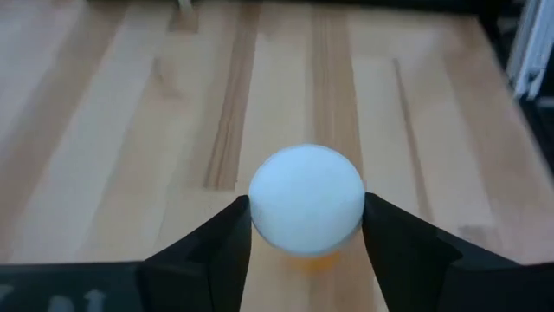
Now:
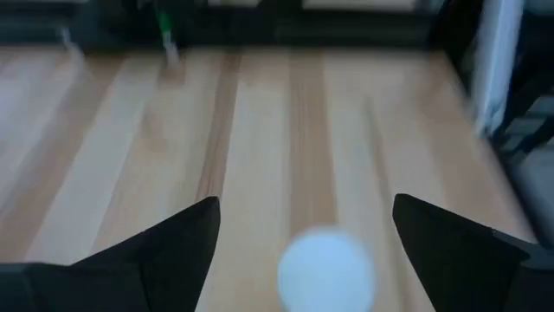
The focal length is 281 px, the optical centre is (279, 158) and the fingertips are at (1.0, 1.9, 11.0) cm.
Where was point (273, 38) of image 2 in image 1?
out of view
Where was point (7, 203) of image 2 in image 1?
[6, 146]
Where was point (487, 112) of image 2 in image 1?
[528, 76]
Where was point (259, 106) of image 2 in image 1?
[279, 59]
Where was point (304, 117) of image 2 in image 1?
[328, 74]
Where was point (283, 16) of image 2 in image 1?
out of view
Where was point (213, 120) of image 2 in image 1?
[230, 71]
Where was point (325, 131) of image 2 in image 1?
[350, 89]
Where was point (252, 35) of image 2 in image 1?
out of view
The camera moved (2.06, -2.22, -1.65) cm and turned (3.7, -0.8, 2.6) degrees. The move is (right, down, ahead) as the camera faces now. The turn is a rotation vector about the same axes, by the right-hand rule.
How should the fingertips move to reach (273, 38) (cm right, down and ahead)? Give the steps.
In image 1: out of view, so can't triangulate
Estimated depth ≈ 32.1 cm
Right of the camera = (x − centre x) × depth ÷ focal length = (273 − 279) × 32.1 ÷ 281 = -0.7 cm
Down from the camera = (y − centre y) × depth ÷ focal length = (38 − 158) × 32.1 ÷ 281 = -13.7 cm
Offset = (right, down, depth) − fingertips = (-0.7, -13.7, 32.1) − (1.0, 1.9, 11.0) = (-1.7, -15.6, 21.1) cm
Between the fingers? no
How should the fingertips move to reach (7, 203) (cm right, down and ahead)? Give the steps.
In image 1: (6, 146)
Lens distortion: small
With the camera's turn undone = (6, 146) rotated by (-3.7, 0.8, -2.6) degrees = (13, 176)
Parallax in y = 176 − 203 = -27 px
Pixels from centre = 176 − 158 = 18 px
Depth = (focal length × move down − pixels from centre × move ahead) ÷ parallax = (281 × (-2.22) − 18 × (-1.65)) ÷ (-27) = (-623.82 − (-29.7)) ÷ (-27) = -594.12 ÷ (-27) = 22.0 cm
Right of the camera ≈ -21.6 cm
Down from the camera ≈ 3.5 cm
Offset = (right, down, depth) − fingertips = (-21.6, 3.5, 22.0) − (1.0, 1.9, 11.0) = (-22.6, 1.6, 11.0) cm
Between the fingers? no
